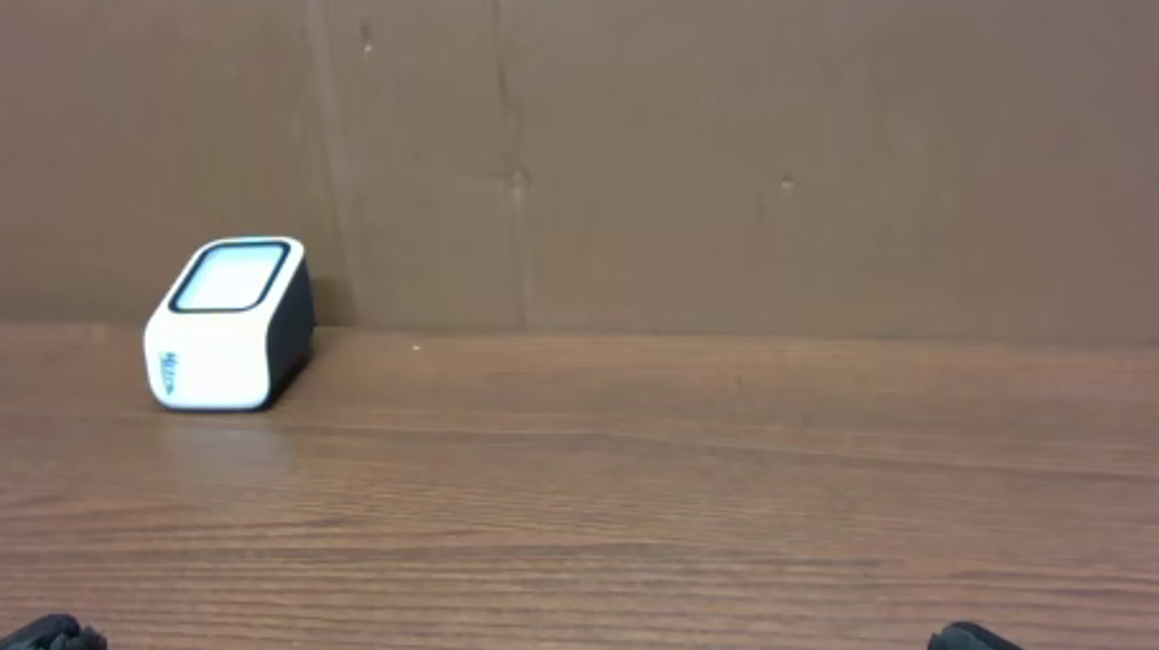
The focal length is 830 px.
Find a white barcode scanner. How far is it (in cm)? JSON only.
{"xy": [227, 327], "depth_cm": 54.9}
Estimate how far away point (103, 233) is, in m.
0.734
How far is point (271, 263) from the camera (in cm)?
59.7
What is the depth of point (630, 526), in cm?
42.1
